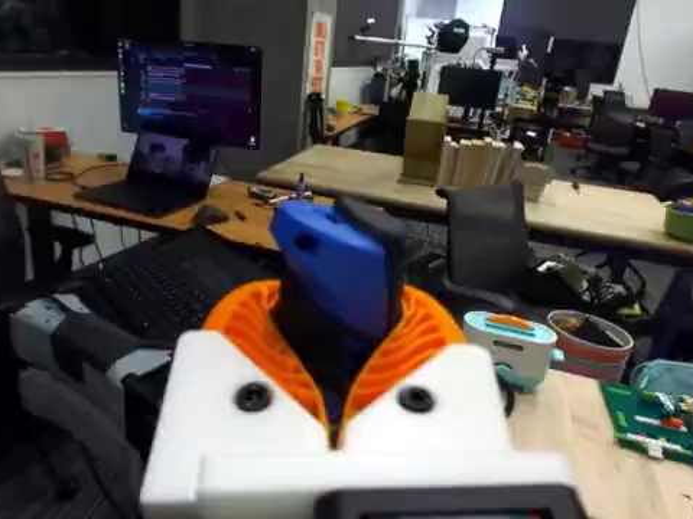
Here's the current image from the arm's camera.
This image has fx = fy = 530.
measured distance pixel <365, 71> to pixel <441, 185> (meters) = 4.2
dist pixel <501, 231> to pixel <101, 384> (meters) = 1.8
farther from camera (pixel <501, 231> vs pixel <441, 185>) = pixel <441, 185>
